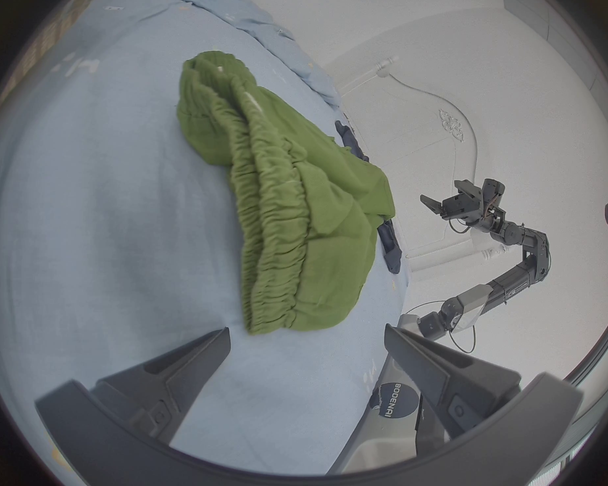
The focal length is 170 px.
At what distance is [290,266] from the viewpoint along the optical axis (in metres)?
0.097

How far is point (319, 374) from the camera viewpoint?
0.132 meters

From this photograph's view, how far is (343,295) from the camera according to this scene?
124mm

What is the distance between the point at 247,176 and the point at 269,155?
0.051ft

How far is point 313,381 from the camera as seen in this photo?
0.124m

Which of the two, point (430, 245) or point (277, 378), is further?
point (430, 245)

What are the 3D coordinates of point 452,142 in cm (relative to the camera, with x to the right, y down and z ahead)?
(78.1, -53.6, 63.7)

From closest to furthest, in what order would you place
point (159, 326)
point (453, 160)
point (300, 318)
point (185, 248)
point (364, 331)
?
point (159, 326)
point (185, 248)
point (300, 318)
point (364, 331)
point (453, 160)

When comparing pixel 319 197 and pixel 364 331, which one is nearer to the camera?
pixel 319 197

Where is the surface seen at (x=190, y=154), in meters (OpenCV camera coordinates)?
(-0.085, -0.066, 0.105)

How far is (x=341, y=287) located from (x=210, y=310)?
88mm

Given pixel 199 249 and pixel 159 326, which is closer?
pixel 159 326

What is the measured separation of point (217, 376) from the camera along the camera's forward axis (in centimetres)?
7.5

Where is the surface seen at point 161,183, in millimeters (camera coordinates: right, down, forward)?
(-89, -37, 84)

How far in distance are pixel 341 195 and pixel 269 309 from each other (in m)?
0.089

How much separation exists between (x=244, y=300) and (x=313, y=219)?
6.6cm

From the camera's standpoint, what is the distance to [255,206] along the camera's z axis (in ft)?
0.285

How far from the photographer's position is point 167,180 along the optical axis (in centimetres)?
8.8

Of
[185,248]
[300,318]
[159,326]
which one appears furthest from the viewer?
[300,318]

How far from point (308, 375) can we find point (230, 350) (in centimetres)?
7.8

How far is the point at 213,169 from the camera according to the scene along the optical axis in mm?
119

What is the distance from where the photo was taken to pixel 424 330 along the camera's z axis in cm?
39.8

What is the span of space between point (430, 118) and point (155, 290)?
4.071 ft
